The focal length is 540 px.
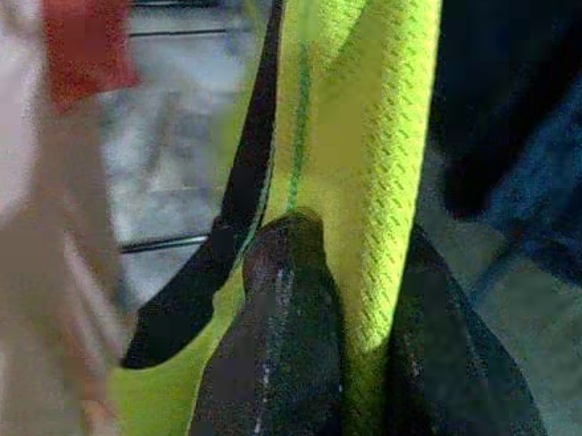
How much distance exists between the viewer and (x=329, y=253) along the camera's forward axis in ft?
0.240

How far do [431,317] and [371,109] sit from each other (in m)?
0.026

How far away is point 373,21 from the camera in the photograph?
0.208ft

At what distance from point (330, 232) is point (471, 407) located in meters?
0.028

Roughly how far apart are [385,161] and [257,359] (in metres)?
0.027

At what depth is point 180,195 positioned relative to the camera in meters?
1.021

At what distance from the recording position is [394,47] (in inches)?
2.42

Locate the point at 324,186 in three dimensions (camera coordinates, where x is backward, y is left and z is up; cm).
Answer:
(-7.7, -0.5, 0.5)

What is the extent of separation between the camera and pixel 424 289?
6.5 cm

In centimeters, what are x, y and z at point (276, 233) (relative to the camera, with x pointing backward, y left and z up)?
(-7.9, 0.2, -0.2)

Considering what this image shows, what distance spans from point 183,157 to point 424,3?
1058 mm

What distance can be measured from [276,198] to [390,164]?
3.9cm

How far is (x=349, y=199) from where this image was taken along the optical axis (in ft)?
0.228

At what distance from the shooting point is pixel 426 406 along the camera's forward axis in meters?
0.057

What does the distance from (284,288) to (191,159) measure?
1.050 metres

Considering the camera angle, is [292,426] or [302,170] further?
[302,170]

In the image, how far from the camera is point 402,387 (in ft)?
0.200

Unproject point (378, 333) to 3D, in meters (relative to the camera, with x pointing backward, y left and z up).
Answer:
(-0.065, -0.011, -0.014)

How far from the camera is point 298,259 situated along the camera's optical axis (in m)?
0.069

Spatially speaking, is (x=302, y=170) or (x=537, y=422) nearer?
(x=537, y=422)

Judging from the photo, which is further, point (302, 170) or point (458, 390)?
point (302, 170)
